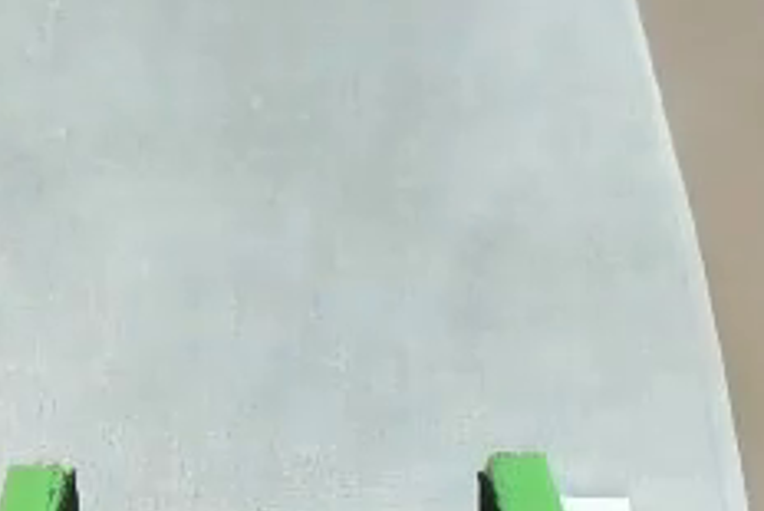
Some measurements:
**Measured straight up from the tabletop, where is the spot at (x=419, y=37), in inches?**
The spot at (x=419, y=37) is 0.0 in above the tabletop.

